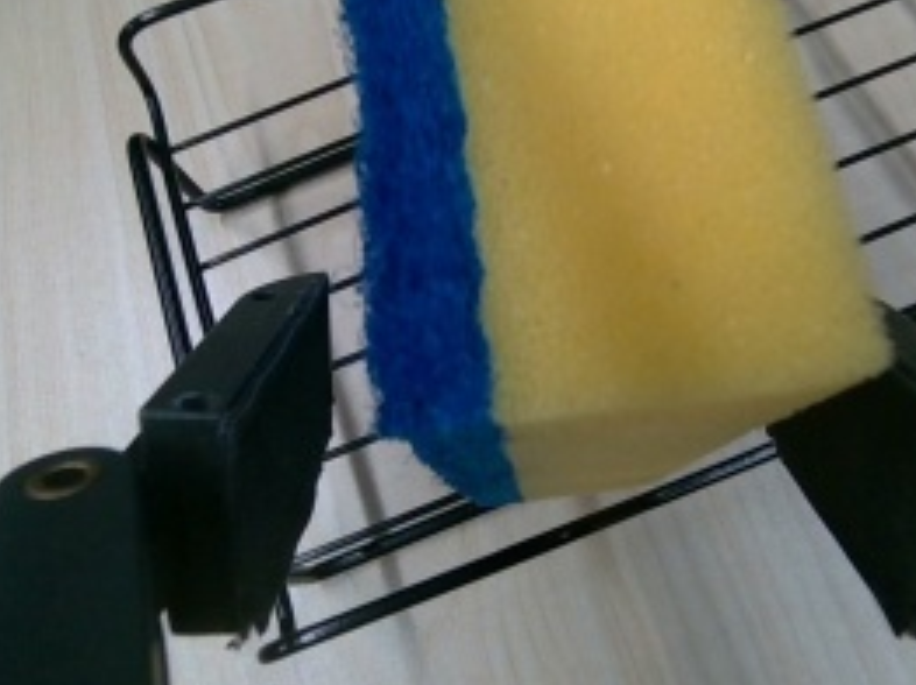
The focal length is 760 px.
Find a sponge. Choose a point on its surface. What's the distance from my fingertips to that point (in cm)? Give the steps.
Where the fingertips would meet: at (537, 313), depth ~ 11.2 cm
Sponge: at (620, 305), depth ~ 5.1 cm
Forward = object depth - fingertip depth = 5.1 - 11.2 = -6.1 cm
Right of the fingertips ~ 0.1 cm
Down from the fingertips ~ -0.4 cm
Total distance = sqrt(forward**2 + right**2 + down**2) = sqrt((-6.1)**2 + 0.1**2 + (-0.4)**2) = 6.1 cm
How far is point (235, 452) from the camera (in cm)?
6.7
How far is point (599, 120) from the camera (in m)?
0.056
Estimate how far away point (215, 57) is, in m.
0.247
